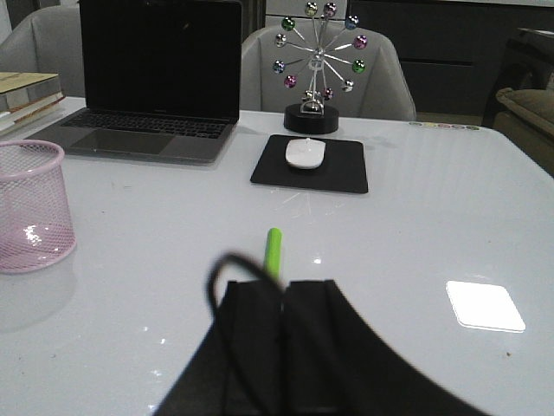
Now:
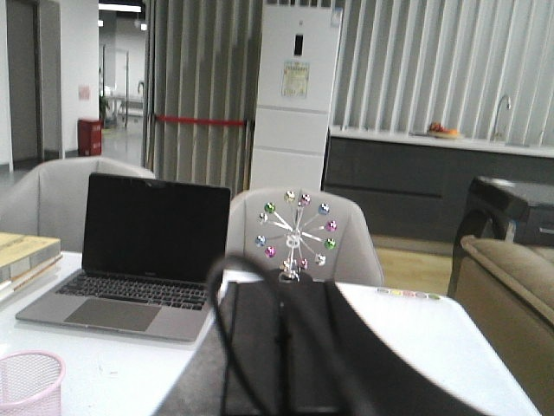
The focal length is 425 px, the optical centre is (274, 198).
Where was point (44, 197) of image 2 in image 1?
[41, 49]
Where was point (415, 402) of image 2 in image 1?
on the gripper
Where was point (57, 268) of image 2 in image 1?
[61, 109]
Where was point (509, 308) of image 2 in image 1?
[546, 155]
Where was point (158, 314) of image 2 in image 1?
[172, 141]
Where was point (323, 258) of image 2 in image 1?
[350, 84]
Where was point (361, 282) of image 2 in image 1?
[391, 117]
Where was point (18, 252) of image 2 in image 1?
[14, 84]
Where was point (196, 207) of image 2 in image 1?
[203, 29]
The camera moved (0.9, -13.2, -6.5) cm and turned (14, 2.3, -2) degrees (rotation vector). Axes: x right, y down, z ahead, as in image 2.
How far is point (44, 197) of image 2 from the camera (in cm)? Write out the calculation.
Same point in image 1: (41, 49)
Lens distortion: small
Corrected for the turn = (41, 49) rotated by (-14, -2.3, 2) degrees = (35, 149)
Disparity in y = 149 − 197 = -48 px
Pixels from centre = 149 − 198 = -49 px
Depth = (focal length × move down − pixels from centre × move ahead) ÷ disparity = (425 × (-13.2) − (-49) × (-6.5)) ÷ (-48) = (-5610 − 318.5) ÷ (-48) = -5928.5 ÷ (-48) = 123.5 cm
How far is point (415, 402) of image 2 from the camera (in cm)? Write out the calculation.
Same point in image 1: it moves with the camera, so can't triangulate
Depth by eye ≈ 7.0 cm
